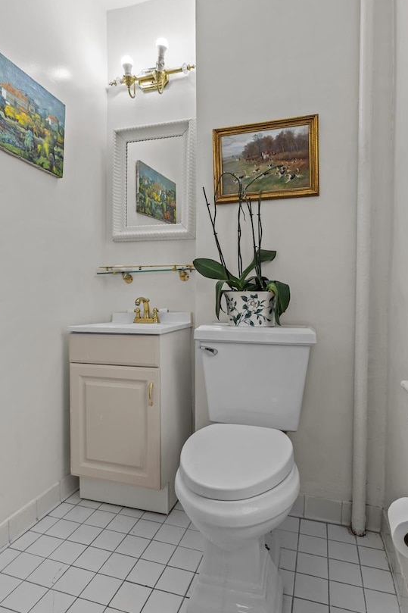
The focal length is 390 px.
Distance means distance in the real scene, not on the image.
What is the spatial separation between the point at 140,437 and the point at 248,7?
1.86 meters

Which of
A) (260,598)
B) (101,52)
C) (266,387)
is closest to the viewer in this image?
(260,598)

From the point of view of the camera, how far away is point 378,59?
147 cm

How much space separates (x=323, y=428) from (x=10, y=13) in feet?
6.54

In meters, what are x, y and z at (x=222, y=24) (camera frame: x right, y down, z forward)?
(0.08, -1.23, 1.67)

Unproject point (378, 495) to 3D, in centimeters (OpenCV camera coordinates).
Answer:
(67, 72, 155)

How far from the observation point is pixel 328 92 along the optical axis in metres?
1.55

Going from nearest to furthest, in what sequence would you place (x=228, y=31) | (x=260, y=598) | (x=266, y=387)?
(x=260, y=598) < (x=266, y=387) < (x=228, y=31)

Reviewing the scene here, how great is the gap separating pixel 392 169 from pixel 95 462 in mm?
1657

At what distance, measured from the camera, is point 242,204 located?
168 cm

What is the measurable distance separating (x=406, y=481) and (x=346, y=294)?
689 millimetres

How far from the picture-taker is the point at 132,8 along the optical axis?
2.02 meters

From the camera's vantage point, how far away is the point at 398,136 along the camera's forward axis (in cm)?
135

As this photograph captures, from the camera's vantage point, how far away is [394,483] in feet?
4.37

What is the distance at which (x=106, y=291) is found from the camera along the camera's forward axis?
2063 mm

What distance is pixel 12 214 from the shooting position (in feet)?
4.73

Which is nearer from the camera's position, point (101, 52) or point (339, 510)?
point (339, 510)

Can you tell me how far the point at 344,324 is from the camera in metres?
1.58

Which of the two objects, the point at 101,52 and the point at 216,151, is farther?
the point at 101,52

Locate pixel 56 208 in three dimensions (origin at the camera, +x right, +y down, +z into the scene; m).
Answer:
(-0.65, -0.43, 1.70)

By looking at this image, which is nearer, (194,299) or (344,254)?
(344,254)

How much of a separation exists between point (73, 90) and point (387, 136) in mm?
1400

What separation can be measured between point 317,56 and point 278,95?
20 cm
